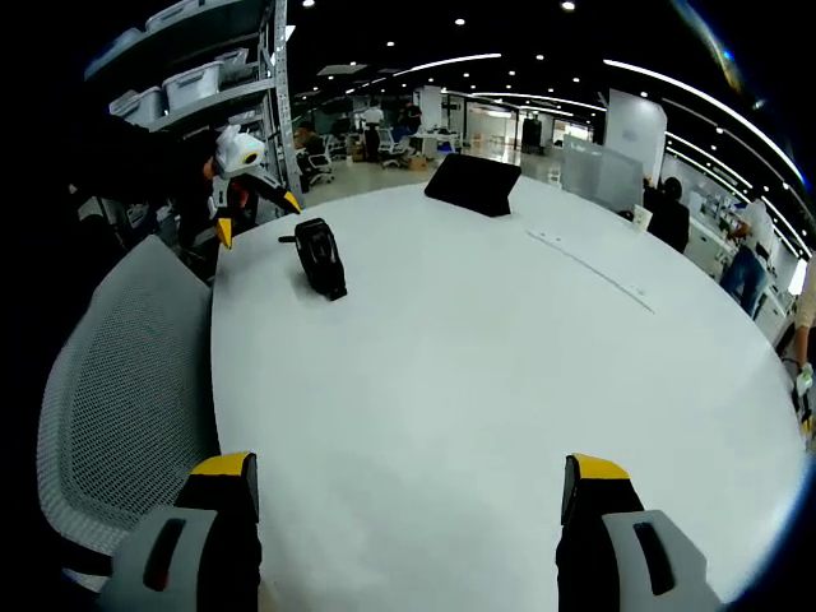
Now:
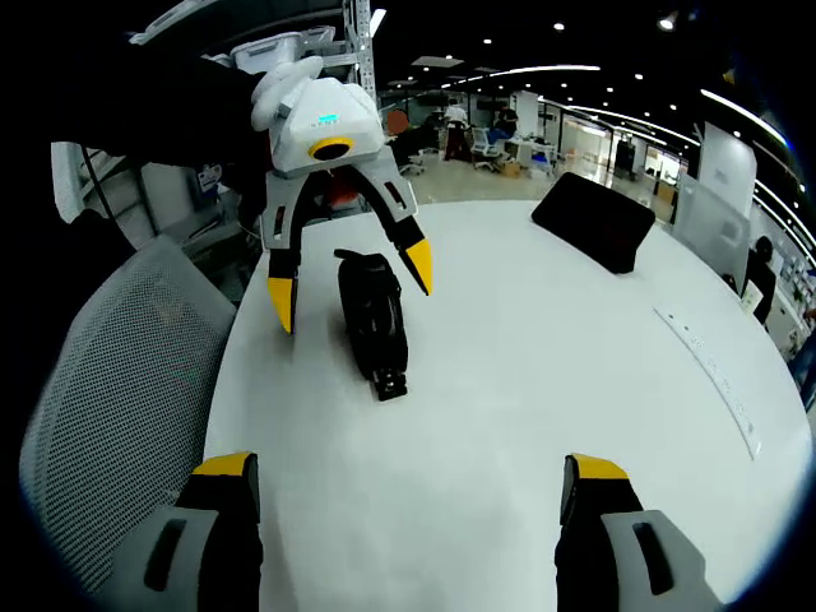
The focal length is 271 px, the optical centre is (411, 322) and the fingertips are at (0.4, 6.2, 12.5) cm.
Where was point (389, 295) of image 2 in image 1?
[328, 234]
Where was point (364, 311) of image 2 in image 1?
[314, 242]
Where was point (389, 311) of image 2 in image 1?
[329, 244]
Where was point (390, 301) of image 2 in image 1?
[331, 238]
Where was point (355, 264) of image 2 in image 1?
[306, 224]
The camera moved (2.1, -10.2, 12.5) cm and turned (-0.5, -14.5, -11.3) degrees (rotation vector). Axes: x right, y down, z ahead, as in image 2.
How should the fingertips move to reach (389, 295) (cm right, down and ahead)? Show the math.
Same point in image 1: (328, 234)
Lens distortion: too large to triangulate
Estimated depth ≈ 20.4 cm
Right of the camera = (x - centre x) × depth / focal length = (389 - 411) × 20.4 / 271 = -1.7 cm
Down from the camera = (y - centre y) × depth / focal length = (295 - 322) × 20.4 / 271 = -2.0 cm
From the fingertips = (right, down, depth) - fingertips = (-1.7, -2.0, 20.4) - (0.4, 6.2, 12.5) = (-2.1, -8.2, 7.9) cm
Would closing now pinch that exact spot? no
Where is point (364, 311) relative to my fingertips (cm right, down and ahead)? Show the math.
Same point in image 1: (314, 242)
Lens distortion: too large to triangulate
Estimated depth ≈ 20.5 cm
Right of the camera = (x - centre x) × depth / focal length = (364 - 411) × 20.5 / 271 = -3.6 cm
Down from the camera = (y - centre y) × depth / focal length = (311 - 322) × 20.5 / 271 = -0.8 cm
From the fingertips = (right, down, depth) - fingertips = (-3.6, -0.8, 20.5) - (0.4, 6.2, 12.5) = (-4.0, -7.0, 8.0) cm
Would closing now pinch that exact spot? no
